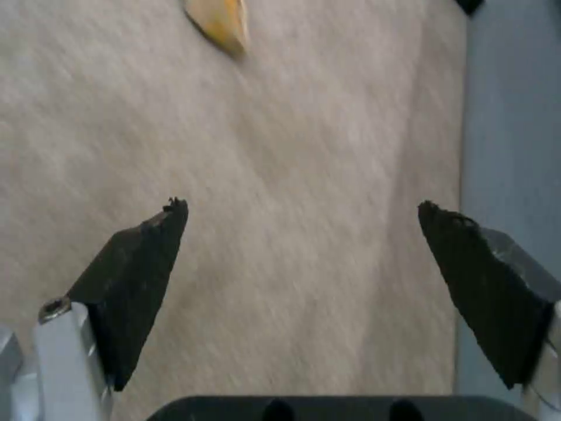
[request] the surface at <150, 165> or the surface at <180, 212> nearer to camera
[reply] Looks like the surface at <180, 212>.
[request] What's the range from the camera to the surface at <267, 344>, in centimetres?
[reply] It's about 21.9 centimeters away.
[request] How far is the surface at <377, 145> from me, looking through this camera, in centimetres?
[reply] Roughly 38.4 centimeters from the viewpoint.
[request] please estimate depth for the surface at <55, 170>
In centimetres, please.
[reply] Approximately 19.2 centimeters.
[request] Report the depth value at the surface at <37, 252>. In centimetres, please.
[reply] The depth is 17.2 centimeters.
